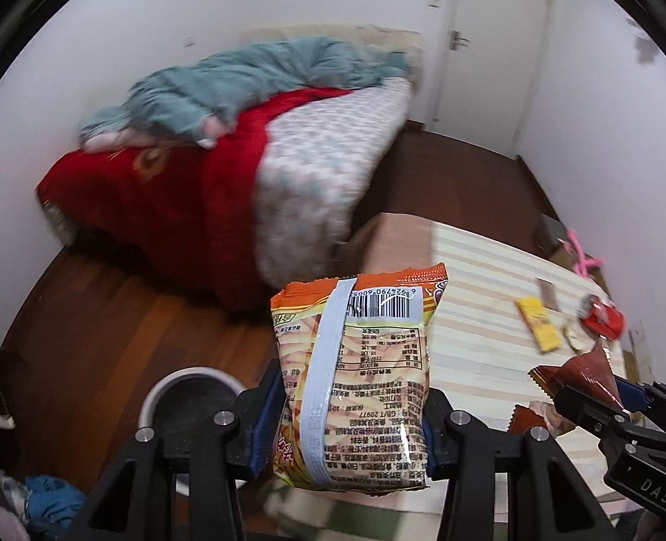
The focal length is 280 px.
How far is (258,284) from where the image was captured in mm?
753

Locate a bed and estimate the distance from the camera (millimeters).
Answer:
(263,167), 559 millimeters

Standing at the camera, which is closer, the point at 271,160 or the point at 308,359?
the point at 308,359

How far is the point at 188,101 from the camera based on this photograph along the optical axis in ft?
1.711

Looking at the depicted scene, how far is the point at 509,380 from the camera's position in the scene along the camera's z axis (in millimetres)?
318

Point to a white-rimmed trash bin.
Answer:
(189,401)

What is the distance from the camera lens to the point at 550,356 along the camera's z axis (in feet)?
1.115

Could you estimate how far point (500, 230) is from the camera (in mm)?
1273

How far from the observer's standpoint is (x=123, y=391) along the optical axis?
63.3 cm

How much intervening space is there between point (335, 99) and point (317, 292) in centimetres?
121.9

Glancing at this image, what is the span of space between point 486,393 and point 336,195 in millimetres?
443

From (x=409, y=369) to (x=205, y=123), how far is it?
2.181 feet

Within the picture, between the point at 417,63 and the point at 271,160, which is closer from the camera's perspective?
the point at 271,160

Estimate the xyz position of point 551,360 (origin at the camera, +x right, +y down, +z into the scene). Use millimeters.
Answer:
(359, 140, 335)

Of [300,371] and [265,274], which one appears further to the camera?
[265,274]

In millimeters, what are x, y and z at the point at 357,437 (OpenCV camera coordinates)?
(7, 48, 70)

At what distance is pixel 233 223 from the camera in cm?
60.7

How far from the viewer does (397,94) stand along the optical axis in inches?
50.25

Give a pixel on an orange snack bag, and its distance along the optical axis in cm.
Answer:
(356, 383), 8.1 cm

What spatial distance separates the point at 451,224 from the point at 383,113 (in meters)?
0.616
